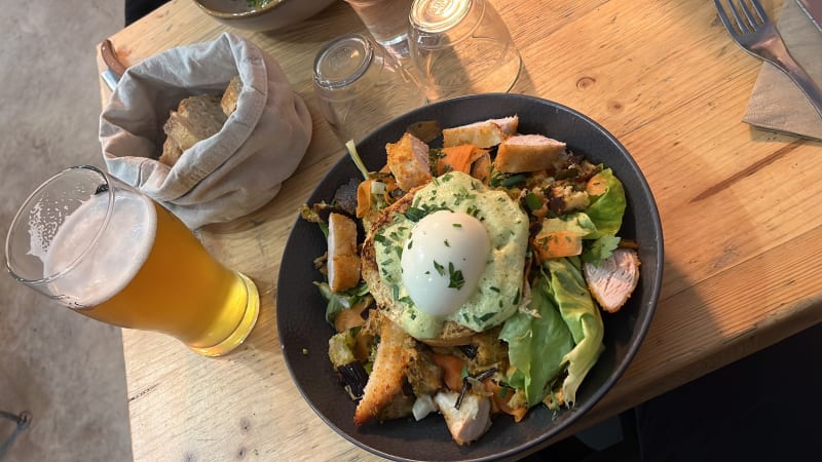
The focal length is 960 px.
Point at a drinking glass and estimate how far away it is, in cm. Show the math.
Position in the image: (361, 86)
Edges: (316, 54), (400, 114)
Span in the image = √((400 − 316)² + (114 − 54)²) = 103 px
True span ≈ 7.4 cm
Depth = focal length × true span / span in the image = 960 × 7.4 / 103 = 69.0 cm
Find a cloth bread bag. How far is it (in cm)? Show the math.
Position in the image: (219, 156)
Edges: (100, 131), (309, 129)
Span in the image = √((309 − 100)² + (131 − 129)²) = 209 px
True span ≈ 15.1 cm
Depth = focal length × true span / span in the image = 960 × 15.1 / 209 = 69.4 cm
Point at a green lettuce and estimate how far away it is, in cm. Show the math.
Position in the image: (575, 321)
Edges: (567, 259), (572, 403)
Span in the image = √((572 − 567)² + (403 − 259)²) = 144 px
True span ≈ 8.1 cm
Depth = focal length × true span / span in the image = 960 × 8.1 / 144 = 54.0 cm
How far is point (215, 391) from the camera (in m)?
0.66
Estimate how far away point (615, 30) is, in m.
0.66
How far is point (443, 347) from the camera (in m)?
0.57
